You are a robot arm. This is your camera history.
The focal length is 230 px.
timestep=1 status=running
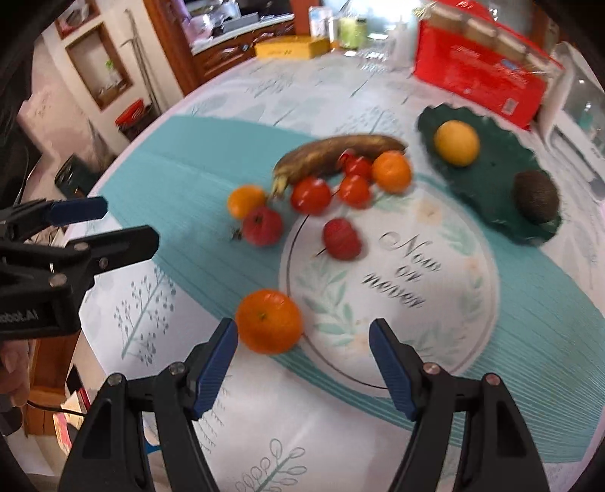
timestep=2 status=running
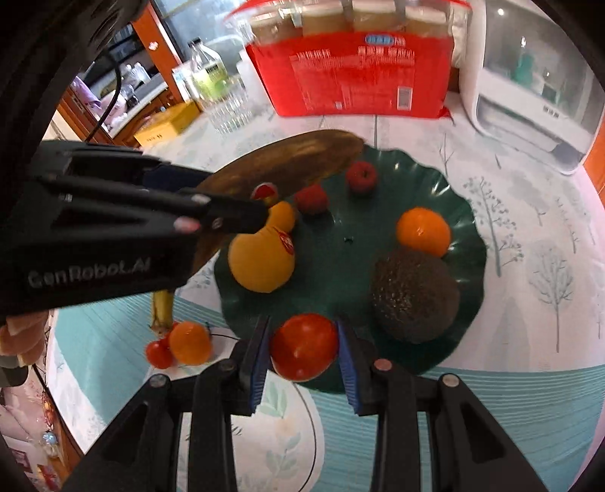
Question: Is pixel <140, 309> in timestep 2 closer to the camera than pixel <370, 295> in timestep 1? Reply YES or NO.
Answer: NO.

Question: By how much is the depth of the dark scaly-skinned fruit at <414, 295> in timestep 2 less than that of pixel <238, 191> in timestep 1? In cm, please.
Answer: 7.1

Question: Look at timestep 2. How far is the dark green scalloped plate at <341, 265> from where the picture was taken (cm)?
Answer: 19.5

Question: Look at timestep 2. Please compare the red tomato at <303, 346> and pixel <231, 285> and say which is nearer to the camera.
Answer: red tomato at <303, 346>

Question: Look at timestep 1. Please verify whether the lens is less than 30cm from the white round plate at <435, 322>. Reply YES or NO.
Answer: YES.

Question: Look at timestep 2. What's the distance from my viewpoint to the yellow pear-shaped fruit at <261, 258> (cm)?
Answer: 16.5

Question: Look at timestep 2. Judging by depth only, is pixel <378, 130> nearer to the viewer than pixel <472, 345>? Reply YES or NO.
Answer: NO.

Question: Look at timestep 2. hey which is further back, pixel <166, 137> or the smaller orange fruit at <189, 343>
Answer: pixel <166, 137>

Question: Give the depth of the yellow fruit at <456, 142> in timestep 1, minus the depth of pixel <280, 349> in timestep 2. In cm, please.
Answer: 7.8

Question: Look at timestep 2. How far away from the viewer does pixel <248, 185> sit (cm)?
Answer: 11.3

